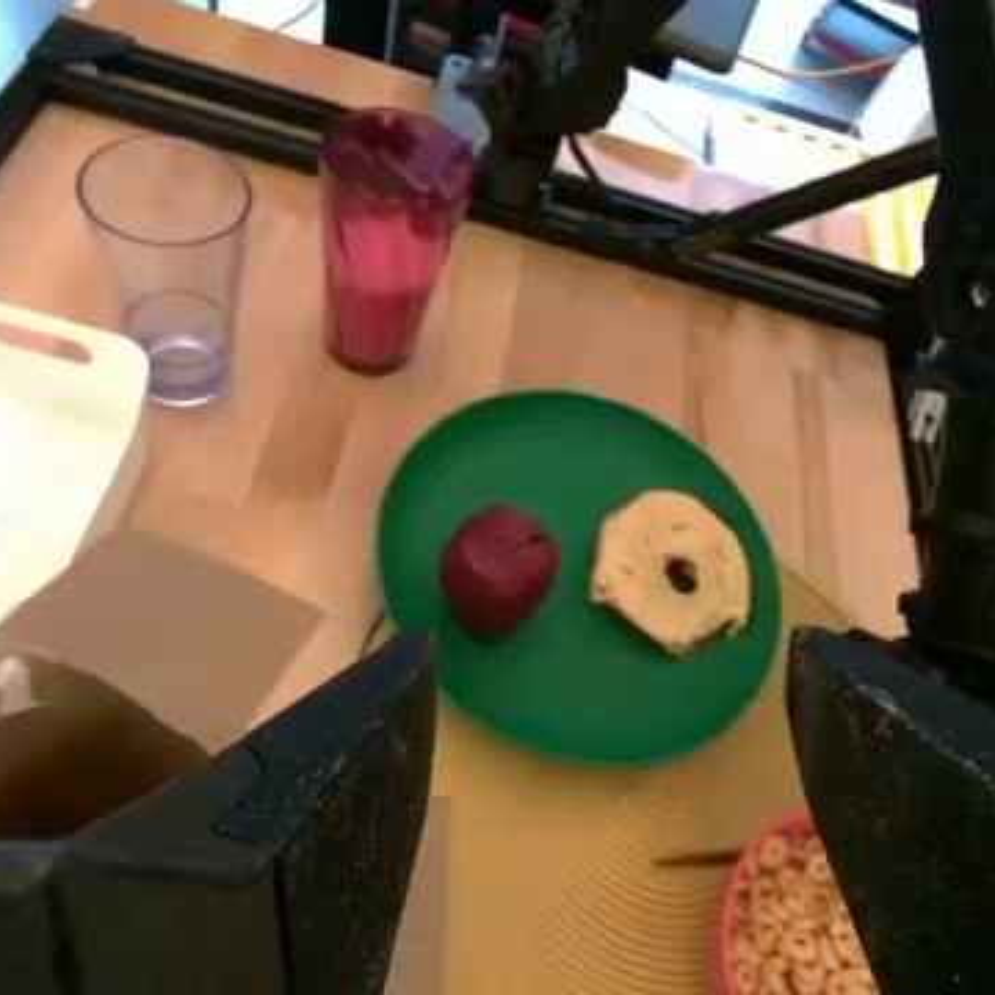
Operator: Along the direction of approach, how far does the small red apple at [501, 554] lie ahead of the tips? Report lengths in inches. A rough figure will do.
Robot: 13 inches
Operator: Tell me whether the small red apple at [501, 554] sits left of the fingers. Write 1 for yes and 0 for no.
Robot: 1
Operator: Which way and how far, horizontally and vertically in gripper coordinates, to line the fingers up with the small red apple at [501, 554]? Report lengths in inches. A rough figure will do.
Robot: 1 inch left / 5 inches down
